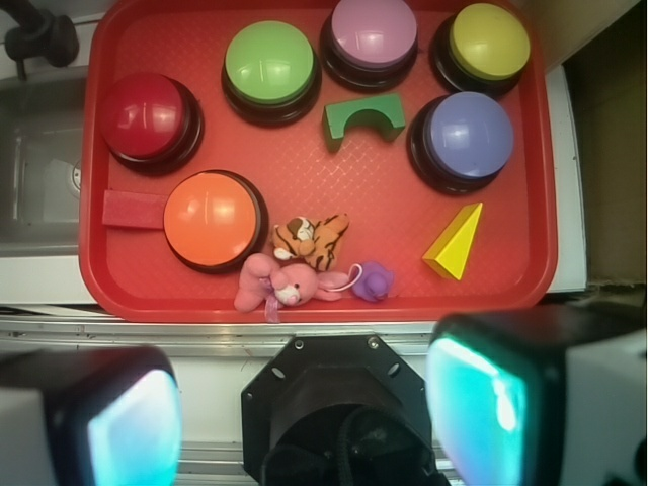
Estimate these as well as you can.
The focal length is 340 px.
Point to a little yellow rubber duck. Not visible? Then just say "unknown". unknown
Depth estimate for the small bright yellow wedge block, please. Reply in plain English. Not visible? Then just say "unknown". The depth is 10 inches.
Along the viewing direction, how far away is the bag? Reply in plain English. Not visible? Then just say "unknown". unknown
Find a red tray and give the pixel. Not visible? Then just say "unknown". (x=389, y=197)
Distance, the point at (x=20, y=106) to the point at (x=170, y=65)? Reply in plain English. Looks like 6 inches.
